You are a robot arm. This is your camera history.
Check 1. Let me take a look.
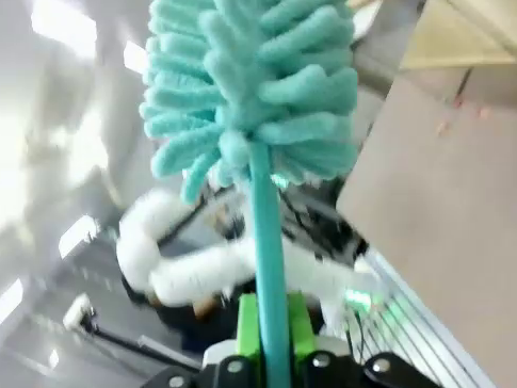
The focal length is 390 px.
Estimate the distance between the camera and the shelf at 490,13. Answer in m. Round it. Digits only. 0.5
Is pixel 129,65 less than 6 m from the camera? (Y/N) Y.
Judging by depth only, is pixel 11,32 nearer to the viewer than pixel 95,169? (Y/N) Y.
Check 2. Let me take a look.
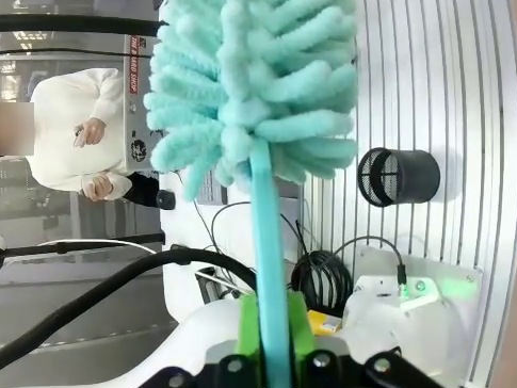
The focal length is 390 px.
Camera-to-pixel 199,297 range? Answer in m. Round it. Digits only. 0.9
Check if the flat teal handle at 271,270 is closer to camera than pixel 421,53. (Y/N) Y.
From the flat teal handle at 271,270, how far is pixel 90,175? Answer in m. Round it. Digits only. 1.3
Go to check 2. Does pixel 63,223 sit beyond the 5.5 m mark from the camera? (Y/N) N.
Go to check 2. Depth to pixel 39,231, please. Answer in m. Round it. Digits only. 2.2
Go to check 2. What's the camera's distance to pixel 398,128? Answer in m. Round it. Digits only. 0.6
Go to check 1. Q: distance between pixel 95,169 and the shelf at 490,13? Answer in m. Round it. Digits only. 4.7
